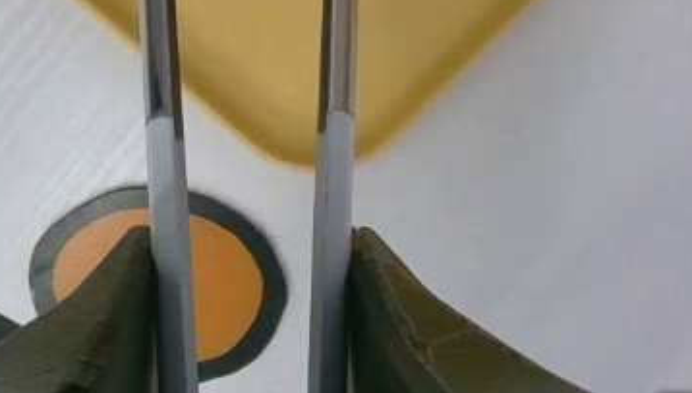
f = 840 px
The distance between the lens and the point at 364,88 is 28.3 centimetres.
From the lens, the point at 553,84 is about 29.7 centimetres away.
From where the picture was taken, the point at 547,126 is about 30.4 centimetres away.
The point at 364,88 and the point at 547,126 sit about 6.9 centimetres from each other.
The actual distance between the point at 553,84 and the point at 337,326 is close to 19.3 centimetres.
Along the camera's viewing axis, the point at 72,18 is 25.6 centimetres out.
From the camera's viewpoint, the closer of the point at 263,231 and the point at 337,326 is the point at 337,326.
The distance separating the point at 26,153 and the point at 263,231 is roughly 8.7 centimetres.
